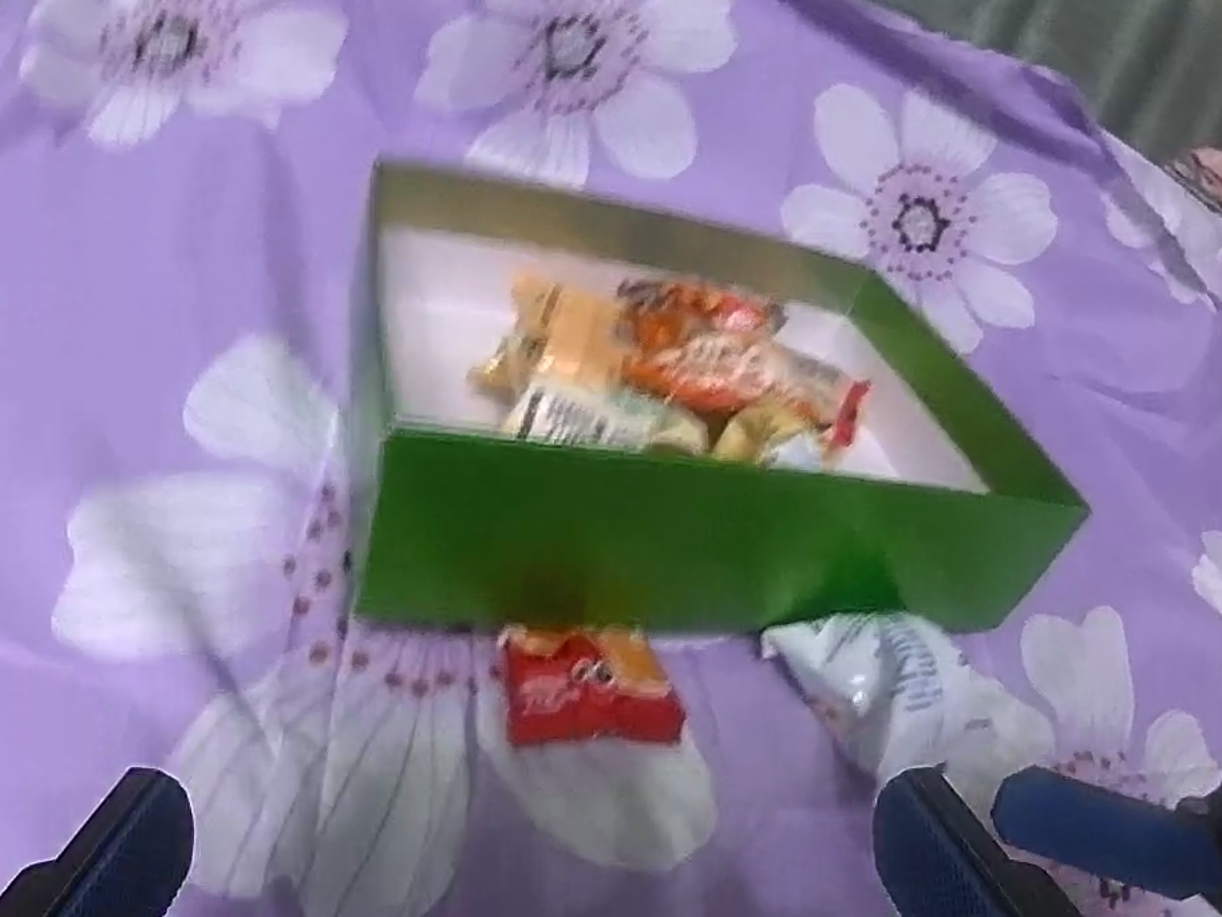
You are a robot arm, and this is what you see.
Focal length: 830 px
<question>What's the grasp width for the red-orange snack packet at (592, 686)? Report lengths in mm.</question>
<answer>About 34 mm across.</answer>
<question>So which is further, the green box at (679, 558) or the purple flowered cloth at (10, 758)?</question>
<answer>That's the green box.</answer>
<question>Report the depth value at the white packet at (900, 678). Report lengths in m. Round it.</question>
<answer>The white packet at (900, 678) sits about 0.23 m away.</answer>
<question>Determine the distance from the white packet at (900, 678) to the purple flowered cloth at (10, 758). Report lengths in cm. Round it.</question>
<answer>Somewhere around 26 cm.</answer>
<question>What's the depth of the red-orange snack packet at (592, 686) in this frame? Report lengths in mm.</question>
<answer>234 mm, roughly.</answer>
